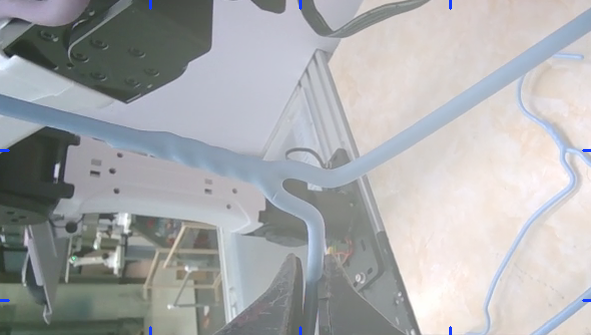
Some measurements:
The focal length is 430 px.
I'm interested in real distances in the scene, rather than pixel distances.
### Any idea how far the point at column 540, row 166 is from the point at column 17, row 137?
381mm.

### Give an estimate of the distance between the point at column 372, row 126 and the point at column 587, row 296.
336mm.

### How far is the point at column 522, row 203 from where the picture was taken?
347mm.

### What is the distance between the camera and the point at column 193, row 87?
762mm.

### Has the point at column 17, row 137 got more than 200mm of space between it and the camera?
Yes.

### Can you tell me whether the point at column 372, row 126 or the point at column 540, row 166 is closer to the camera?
The point at column 540, row 166.

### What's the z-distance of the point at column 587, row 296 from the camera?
285mm.

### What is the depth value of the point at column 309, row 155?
714mm.

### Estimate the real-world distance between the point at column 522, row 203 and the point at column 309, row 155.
406mm.

